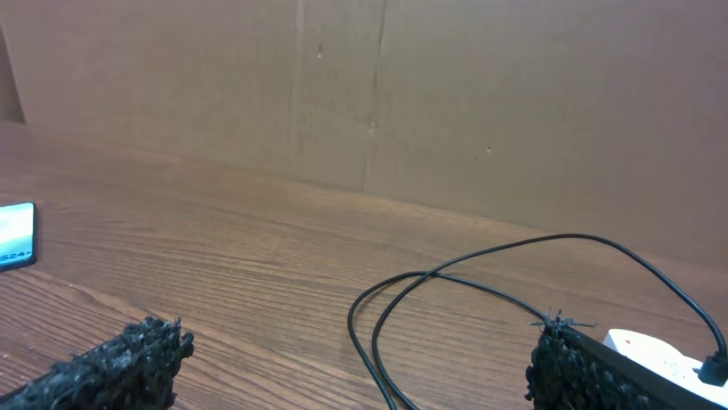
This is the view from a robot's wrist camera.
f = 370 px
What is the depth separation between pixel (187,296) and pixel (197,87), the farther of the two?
31.2 cm.
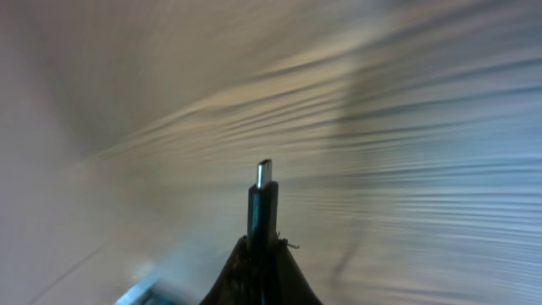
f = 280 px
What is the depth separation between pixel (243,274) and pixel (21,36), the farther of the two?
24.6 cm.
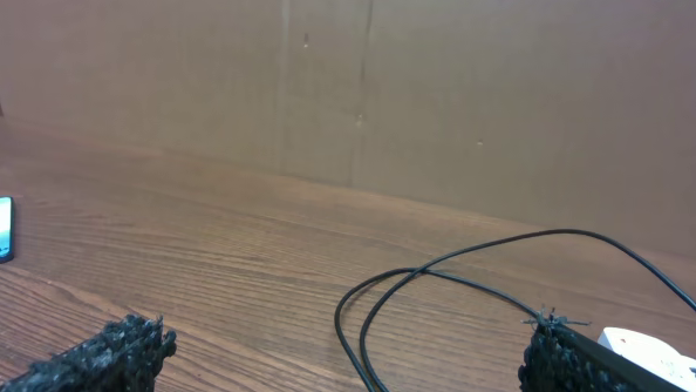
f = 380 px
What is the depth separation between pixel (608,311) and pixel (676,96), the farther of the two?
6.9 cm.
